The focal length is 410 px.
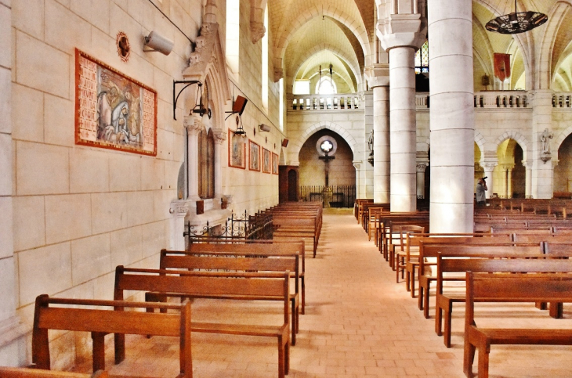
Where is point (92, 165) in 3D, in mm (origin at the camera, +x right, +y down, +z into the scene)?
(-1842, -223, 3848)

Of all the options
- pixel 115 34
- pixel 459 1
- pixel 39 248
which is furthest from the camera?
pixel 459 1

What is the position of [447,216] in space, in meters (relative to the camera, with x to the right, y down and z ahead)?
(2.68, 0.46, 6.75)

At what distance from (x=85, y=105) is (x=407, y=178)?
9.12m

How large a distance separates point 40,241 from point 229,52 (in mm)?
8079

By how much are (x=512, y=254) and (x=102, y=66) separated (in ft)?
16.5

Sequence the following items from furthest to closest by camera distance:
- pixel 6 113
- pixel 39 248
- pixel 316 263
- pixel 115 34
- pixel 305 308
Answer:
pixel 316 263, pixel 305 308, pixel 115 34, pixel 39 248, pixel 6 113

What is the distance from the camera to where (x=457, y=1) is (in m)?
6.66

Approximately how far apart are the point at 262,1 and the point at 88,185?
10341 millimetres

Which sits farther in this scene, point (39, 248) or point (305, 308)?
point (305, 308)

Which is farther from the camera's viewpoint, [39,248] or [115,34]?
[115,34]

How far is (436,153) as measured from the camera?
6855mm

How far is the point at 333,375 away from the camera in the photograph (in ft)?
11.1

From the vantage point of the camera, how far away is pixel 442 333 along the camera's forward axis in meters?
4.36

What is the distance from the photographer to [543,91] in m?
18.5

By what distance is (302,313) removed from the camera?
509 cm

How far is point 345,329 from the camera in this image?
449 cm

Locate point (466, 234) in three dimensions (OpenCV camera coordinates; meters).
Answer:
(2.83, 0.71, 6.35)

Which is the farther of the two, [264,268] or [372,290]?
[372,290]

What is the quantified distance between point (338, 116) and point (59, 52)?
66.0ft

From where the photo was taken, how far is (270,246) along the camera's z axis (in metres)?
5.37

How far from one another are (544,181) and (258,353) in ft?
62.8

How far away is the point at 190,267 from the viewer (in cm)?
460
